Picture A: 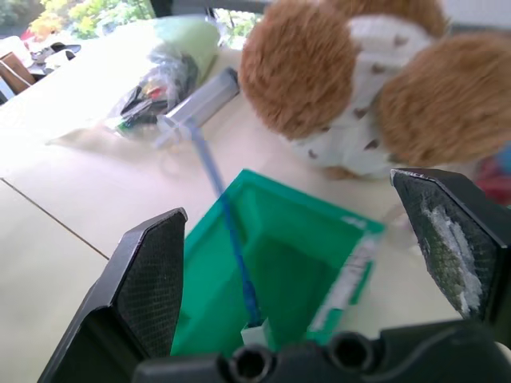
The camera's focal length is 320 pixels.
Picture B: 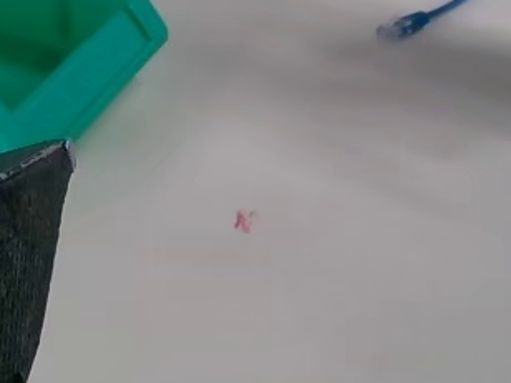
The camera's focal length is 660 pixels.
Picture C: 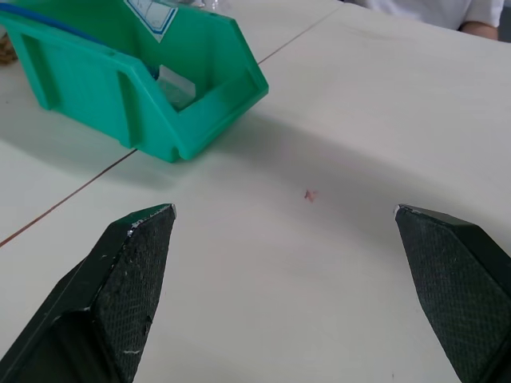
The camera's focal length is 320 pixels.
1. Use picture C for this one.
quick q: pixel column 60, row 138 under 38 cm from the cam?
yes
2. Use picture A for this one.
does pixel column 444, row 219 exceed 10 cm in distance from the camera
no
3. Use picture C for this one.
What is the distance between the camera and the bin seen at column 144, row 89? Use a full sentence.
The bin seen at column 144, row 89 is at a depth of 18.8 cm.
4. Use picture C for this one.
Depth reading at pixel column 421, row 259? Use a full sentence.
Relative to the camera, pixel column 421, row 259 sits at a depth of 8.7 cm.
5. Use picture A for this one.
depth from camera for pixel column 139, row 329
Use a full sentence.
The camera sees pixel column 139, row 329 at a depth of 6.6 cm.
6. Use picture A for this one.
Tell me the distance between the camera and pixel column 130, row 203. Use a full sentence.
From where the picture was taken, pixel column 130, row 203 is about 39.4 cm away.
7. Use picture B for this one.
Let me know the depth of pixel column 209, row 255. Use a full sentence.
The depth at pixel column 209, row 255 is 26.8 cm.
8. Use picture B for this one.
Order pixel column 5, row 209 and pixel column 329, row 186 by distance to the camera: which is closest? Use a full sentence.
Of pixel column 5, row 209 and pixel column 329, row 186, the shallower in depth is pixel column 5, row 209.
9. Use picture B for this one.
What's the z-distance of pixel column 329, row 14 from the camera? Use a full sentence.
Pixel column 329, row 14 is at a depth of 41.4 cm.
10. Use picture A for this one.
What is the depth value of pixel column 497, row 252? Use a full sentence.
Looking through the camera, pixel column 497, row 252 is about 5.7 cm away.
